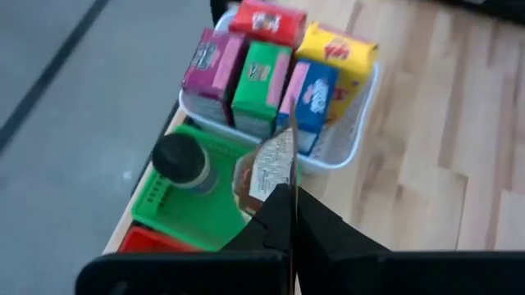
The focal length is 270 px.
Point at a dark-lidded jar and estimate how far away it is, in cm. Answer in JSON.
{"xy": [179, 156], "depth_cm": 23.9}
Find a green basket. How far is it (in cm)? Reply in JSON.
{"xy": [199, 218], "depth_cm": 32.9}
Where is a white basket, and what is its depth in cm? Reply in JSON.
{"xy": [332, 155], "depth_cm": 30.3}
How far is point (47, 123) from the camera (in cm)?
123.3
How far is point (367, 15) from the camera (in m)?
0.426
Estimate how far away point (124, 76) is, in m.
1.312
